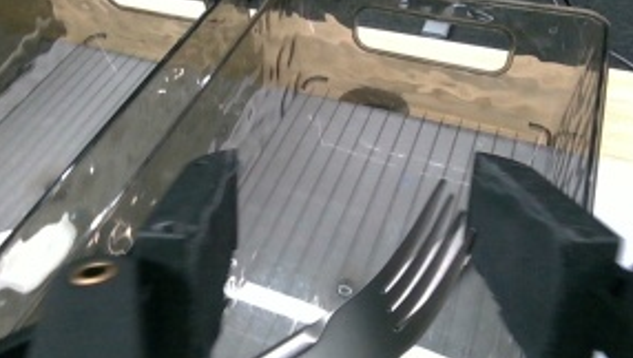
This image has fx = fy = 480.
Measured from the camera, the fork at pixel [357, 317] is 21.3 cm away.
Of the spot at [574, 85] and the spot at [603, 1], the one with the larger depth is the spot at [603, 1].
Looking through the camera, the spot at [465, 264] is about 22.3 cm away.
